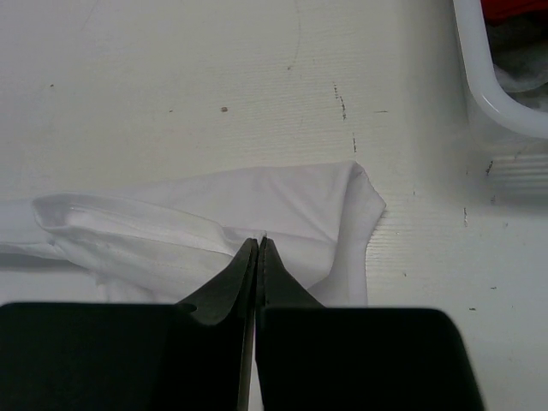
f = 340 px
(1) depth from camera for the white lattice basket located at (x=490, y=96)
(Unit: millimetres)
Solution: Estimated at 174 mm.
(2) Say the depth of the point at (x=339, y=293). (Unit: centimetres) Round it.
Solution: 26 cm or so.
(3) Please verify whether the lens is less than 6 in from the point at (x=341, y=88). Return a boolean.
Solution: false
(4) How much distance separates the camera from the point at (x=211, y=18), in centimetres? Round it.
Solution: Maybe 35 cm.
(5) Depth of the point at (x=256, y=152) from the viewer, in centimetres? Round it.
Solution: Somewhere near 30 cm.
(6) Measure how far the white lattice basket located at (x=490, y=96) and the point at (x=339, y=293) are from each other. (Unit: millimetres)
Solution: Around 164 mm, point to point.
